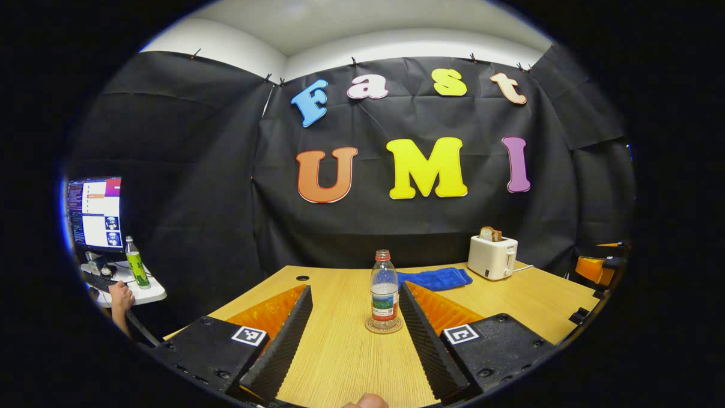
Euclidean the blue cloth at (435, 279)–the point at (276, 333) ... 24.2 inches
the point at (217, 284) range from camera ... 23.2 inches
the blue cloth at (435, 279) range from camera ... 22.2 inches
